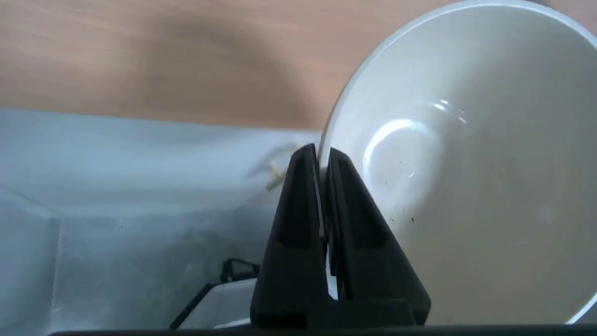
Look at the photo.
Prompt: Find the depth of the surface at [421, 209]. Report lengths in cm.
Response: 16.6 cm, roughly.

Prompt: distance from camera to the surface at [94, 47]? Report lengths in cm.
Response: 19.0 cm or so.

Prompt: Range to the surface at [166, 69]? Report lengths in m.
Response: 0.205 m or so.

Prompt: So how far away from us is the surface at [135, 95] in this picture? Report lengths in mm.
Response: It's 192 mm away.

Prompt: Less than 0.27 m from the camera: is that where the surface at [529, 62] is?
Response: Yes.

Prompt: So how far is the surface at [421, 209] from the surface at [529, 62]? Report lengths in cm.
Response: Around 8.4 cm.

